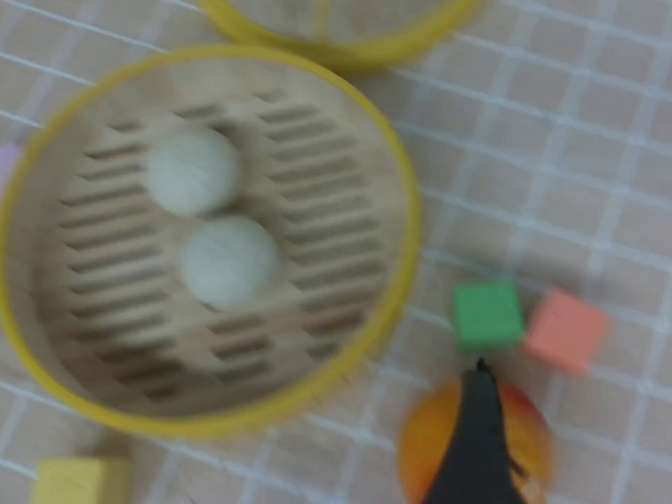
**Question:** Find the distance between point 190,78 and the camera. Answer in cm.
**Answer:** 39.2

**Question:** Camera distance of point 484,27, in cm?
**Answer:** 44.3

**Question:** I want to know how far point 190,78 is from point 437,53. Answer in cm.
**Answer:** 16.8

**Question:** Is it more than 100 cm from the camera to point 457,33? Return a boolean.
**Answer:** false

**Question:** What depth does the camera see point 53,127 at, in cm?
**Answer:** 38.5

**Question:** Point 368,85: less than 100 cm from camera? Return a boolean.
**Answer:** true

